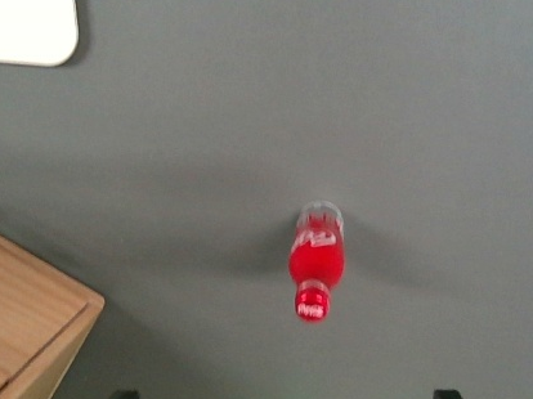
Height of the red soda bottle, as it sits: 187 mm
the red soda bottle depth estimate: 438 mm
